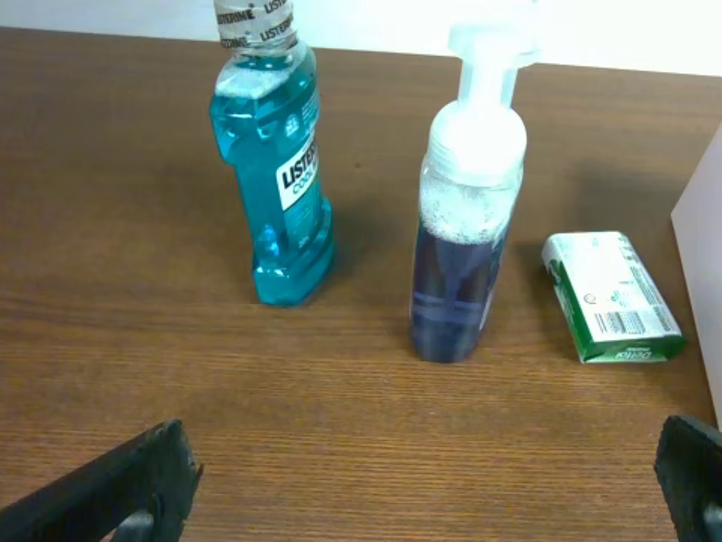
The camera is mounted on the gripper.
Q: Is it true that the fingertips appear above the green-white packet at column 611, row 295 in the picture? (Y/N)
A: N
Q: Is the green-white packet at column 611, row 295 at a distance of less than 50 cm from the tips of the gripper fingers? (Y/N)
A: Y
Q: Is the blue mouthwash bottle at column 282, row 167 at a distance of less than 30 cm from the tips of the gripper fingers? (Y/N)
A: Y
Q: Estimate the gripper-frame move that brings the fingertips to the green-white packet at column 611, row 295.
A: right 10.2 cm, down 6.3 cm, forward 17.4 cm
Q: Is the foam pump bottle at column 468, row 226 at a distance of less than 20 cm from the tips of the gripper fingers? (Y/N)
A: Y
